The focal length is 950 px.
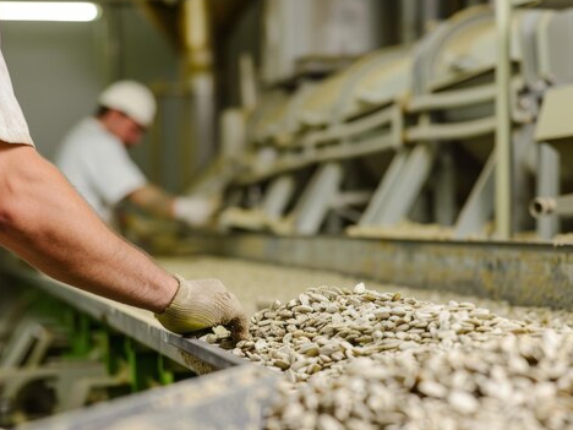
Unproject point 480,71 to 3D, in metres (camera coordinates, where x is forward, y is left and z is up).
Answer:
(3.81, -0.78, 0.57)

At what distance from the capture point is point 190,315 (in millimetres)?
1857

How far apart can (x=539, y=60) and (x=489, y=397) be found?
2430 millimetres

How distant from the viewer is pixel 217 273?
4.47 m

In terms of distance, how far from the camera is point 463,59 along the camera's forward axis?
395 centimetres

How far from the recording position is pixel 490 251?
9.12ft

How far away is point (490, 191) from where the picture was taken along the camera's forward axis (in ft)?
12.0

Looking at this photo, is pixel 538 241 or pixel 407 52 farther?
pixel 407 52

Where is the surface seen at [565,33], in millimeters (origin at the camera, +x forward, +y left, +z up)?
(3384, -991, 645)

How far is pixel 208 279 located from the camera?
6.28 ft

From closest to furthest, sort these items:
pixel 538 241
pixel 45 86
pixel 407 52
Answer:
pixel 538 241 < pixel 407 52 < pixel 45 86

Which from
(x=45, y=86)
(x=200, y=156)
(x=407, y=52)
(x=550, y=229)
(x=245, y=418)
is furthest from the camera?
(x=45, y=86)

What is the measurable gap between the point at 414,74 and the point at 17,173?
3073mm

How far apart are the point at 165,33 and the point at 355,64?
2969 mm

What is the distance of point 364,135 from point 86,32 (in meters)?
5.15

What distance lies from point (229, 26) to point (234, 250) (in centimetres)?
313

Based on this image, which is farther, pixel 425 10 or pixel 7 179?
pixel 425 10

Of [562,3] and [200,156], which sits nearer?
[562,3]

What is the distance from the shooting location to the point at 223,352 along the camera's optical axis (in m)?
1.67

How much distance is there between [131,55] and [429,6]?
4.12 meters

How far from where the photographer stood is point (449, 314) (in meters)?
1.65

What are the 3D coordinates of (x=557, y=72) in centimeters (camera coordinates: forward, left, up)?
(340, -97, 51)

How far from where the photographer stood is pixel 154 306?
5.91 feet
